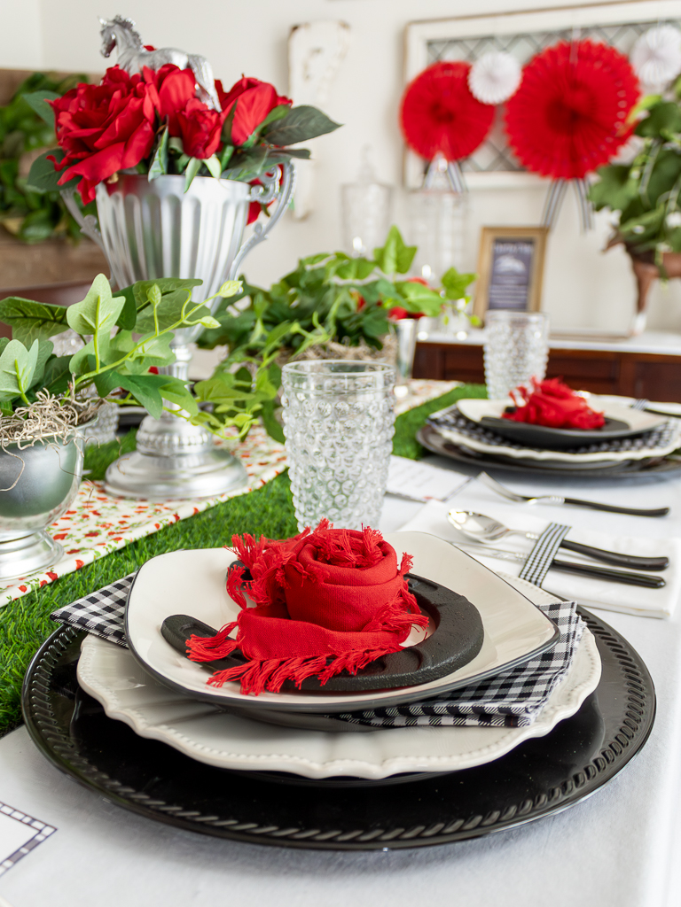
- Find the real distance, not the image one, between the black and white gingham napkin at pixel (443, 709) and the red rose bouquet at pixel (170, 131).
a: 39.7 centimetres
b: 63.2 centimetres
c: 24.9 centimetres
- b
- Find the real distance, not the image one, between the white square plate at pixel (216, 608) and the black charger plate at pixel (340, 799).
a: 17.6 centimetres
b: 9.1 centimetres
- a
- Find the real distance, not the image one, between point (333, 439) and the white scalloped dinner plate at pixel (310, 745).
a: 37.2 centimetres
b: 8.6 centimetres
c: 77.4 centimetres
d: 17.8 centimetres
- a
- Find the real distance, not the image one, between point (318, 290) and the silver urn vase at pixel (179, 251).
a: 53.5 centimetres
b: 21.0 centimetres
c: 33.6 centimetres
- c
